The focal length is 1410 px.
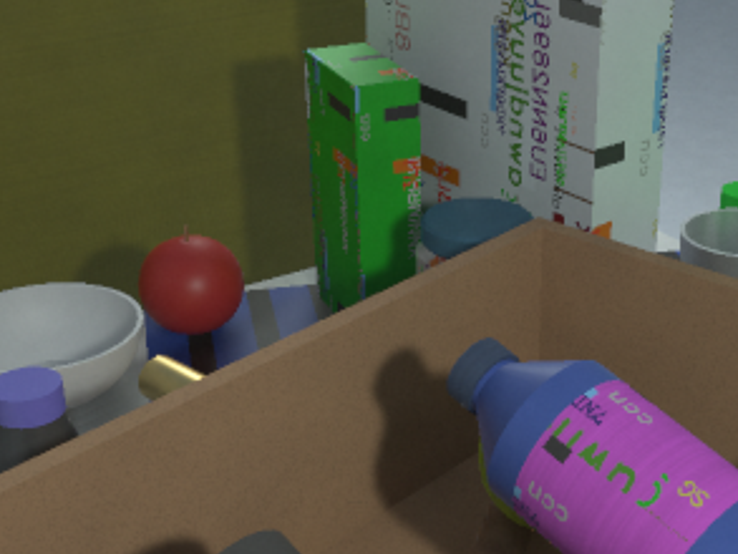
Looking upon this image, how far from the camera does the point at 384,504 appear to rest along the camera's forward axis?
28.33 inches

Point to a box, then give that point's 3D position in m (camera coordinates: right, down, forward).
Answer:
(363,172), at (-0.002, -0.062, 0.847)

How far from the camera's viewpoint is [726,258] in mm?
767

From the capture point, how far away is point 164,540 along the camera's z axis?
2.000ft

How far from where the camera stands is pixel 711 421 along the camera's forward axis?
2.353 feet

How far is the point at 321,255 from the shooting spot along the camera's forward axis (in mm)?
941

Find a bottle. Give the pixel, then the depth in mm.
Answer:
[613, 482], 504 mm

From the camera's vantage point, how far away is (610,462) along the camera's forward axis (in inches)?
19.99

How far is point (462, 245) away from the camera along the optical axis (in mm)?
771

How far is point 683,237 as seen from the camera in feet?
2.591
